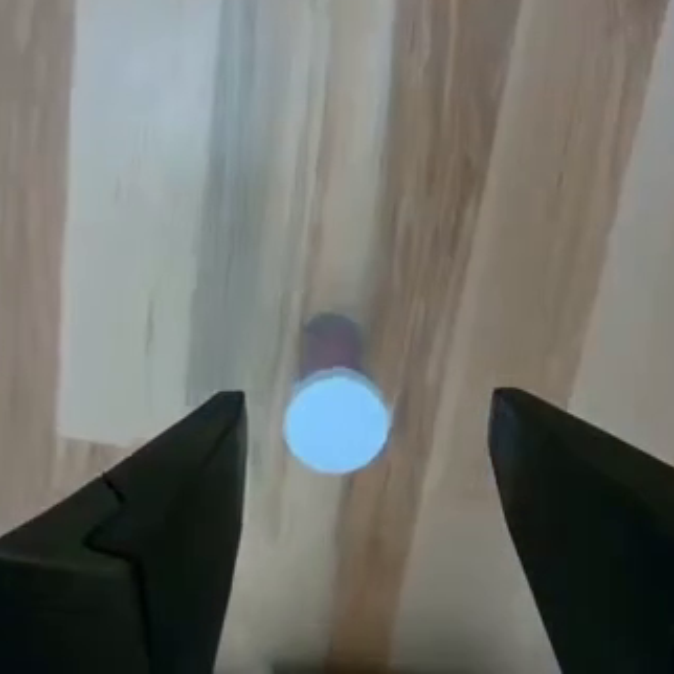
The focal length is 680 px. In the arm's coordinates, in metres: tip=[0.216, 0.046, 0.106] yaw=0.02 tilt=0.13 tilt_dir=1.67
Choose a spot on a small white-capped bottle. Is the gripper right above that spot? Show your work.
Small white-capped bottle: at (338, 423)
Going straight down, the gripper lands at: (342, 284)
Error right in the image ≈ -0.003 m
Error up in the image ≈ -0.022 m
Image right, in the arm's axes = (cos(yaw), sin(yaw)) = (cos(0.02), sin(0.02)) = (1.000, 0.020)
Image up, in the arm's axes = (-sin(yaw), cos(yaw)) = (-0.020, 1.000)
Move = error right * image right + error up * image up = -0.003 * (1.000, 0.020) + (-0.022) * (-0.020, 1.000) = (-0.003, -0.022) m
Target = tip + move = (0.216, 0.046) + (-0.003, -0.022) = (0.213, 0.024) m
Length of the move = sqrt((-0.003)^2 + (-0.022)^2) = 0.022 m
Lined up (within 0.02 m)? 0.022 >= 0.02, so no
